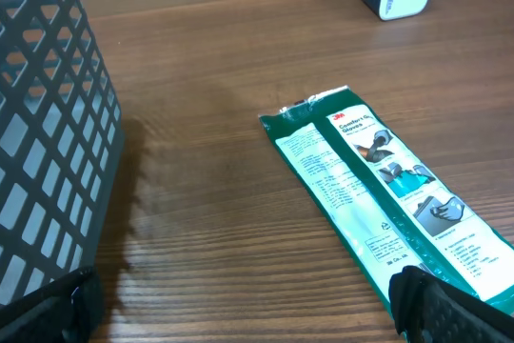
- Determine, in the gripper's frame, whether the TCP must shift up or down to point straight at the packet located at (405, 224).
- down
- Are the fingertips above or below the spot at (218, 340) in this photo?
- above
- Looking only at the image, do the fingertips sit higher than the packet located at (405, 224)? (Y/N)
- N
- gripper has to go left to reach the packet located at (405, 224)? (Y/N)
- N
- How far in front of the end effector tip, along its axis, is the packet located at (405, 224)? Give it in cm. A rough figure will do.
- 17 centimetres
